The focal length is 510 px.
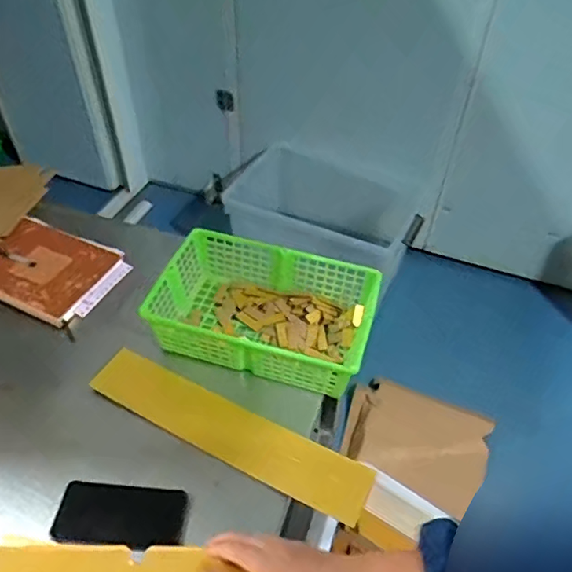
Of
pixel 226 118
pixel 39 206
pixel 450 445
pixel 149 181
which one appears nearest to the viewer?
pixel 39 206

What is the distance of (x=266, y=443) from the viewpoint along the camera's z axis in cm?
71.7

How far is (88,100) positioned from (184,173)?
42.0 centimetres

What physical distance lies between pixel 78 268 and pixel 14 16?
1284 mm

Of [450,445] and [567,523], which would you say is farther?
[567,523]

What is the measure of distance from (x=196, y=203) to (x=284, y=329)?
1358mm

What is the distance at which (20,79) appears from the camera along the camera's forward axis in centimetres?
186.5

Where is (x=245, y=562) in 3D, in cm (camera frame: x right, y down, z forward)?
(-3.7, 25.6, 47.2)

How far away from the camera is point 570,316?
5.644ft

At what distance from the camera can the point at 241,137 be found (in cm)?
190.8

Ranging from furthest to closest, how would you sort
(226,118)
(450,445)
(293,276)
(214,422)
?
(226,118) > (450,445) > (293,276) > (214,422)

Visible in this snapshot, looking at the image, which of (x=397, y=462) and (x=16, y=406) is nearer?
(x=16, y=406)

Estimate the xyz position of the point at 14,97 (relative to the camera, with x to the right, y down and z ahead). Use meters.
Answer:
(-1.020, -0.707, 1.923)

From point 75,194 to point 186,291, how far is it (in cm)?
151.1

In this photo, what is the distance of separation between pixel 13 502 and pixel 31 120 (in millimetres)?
1708

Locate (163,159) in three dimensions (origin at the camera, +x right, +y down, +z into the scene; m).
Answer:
(-0.477, -0.495, 1.997)

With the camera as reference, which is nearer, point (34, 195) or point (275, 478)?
point (275, 478)

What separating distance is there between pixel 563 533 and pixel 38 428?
6.392ft

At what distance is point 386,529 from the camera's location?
1.083m

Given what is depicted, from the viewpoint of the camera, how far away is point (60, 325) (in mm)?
836

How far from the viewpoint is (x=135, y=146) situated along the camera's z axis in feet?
6.508

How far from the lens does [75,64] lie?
174.1 cm

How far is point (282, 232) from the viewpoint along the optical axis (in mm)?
1616
